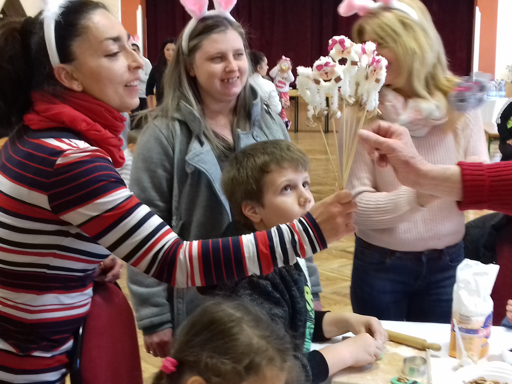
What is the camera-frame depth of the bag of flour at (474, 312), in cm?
166.5
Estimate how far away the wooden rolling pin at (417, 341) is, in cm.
174.7
